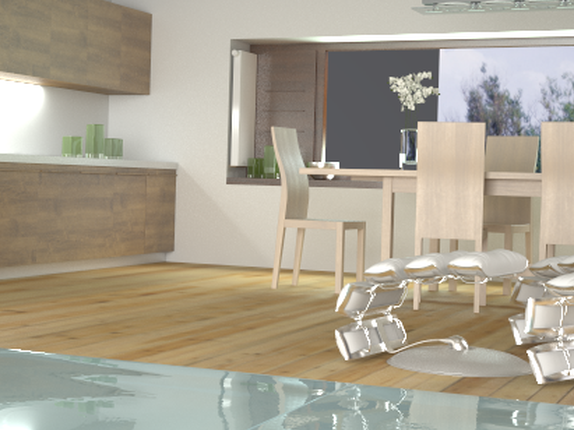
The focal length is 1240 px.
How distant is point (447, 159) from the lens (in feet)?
22.2

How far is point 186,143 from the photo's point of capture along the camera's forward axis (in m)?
9.90

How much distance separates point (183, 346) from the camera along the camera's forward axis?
495 cm

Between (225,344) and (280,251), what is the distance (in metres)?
2.71

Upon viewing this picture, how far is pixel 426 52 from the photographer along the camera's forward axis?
9633 mm

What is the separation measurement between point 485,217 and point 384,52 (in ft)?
6.41

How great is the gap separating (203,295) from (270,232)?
251 cm

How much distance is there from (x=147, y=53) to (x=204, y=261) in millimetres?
1743

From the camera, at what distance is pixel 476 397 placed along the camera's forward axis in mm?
4043

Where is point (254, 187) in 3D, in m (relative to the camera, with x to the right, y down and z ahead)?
(-0.25, -0.21, 9.69)

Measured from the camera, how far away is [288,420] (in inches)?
138

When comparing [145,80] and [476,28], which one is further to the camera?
[145,80]

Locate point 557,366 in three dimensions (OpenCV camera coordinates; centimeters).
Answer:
(92, 51, 432)

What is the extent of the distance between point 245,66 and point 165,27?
74cm

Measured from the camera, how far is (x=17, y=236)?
780 centimetres

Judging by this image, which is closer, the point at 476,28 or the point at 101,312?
the point at 101,312

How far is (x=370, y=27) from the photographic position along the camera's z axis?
9.33m

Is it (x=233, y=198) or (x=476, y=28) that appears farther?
(x=233, y=198)

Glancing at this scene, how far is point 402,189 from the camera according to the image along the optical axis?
23.5ft

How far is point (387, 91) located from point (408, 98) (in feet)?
7.29

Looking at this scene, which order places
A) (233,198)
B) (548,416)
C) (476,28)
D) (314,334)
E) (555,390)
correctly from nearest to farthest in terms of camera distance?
(548,416) → (555,390) → (314,334) → (476,28) → (233,198)

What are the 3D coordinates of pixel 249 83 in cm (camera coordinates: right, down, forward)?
(-30, -106, 992)

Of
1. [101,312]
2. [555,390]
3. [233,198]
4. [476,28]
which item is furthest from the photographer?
[233,198]
